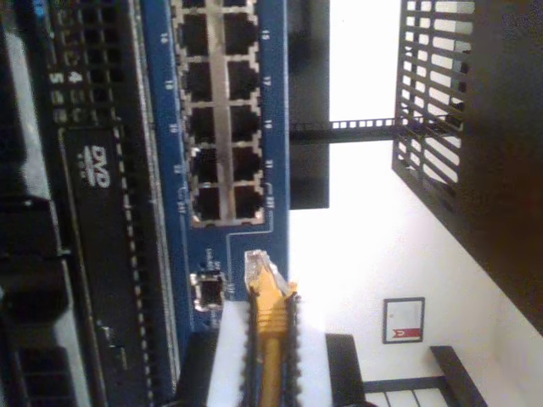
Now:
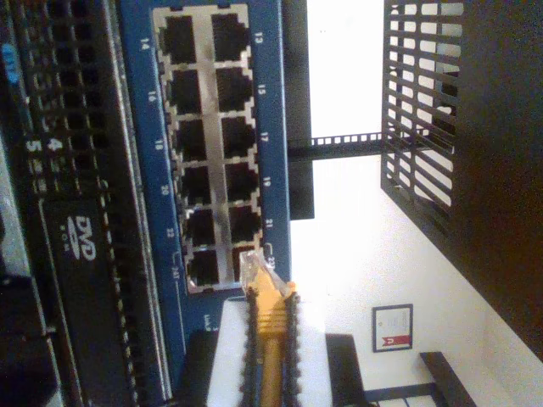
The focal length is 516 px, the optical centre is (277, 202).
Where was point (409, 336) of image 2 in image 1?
[420, 329]
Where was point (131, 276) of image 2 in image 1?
[140, 204]
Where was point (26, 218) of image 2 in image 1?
[47, 145]
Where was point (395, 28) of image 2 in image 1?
[412, 8]
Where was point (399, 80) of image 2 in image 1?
[414, 61]
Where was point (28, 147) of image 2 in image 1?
[51, 79]
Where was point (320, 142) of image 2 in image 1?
[335, 125]
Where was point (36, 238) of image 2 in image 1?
[55, 164]
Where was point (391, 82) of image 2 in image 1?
[406, 63]
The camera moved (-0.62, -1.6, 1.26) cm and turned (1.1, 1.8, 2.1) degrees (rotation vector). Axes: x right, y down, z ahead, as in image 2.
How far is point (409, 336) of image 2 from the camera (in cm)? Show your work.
Same point in image 1: (420, 329)
Lens distortion: small
Without the rotation = (420, 329) rotated by (-1.1, -1.8, -2.1) degrees = (408, 333)
Disparity in y = 333 − 336 = -3 px, too small to triangulate
Depth ≈ 353.0 cm
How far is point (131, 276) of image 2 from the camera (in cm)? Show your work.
Same point in image 1: (140, 204)
Lens distortion: small
Without the rotation = (140, 204) rotated by (-1.1, -1.8, -2.1) degrees = (123, 219)
Disparity in y = 219 − 276 = -57 px
Pixels from centre = 219 − 202 = 17 px
Depth = (focal length × move down − pixels from centre × move ahead) / disparity = (516 × (-1.6) − 17 × 1.26) / (-57) = (-825.6 − 21.42) / (-57) = -847.02 / (-57) = 14.9 cm
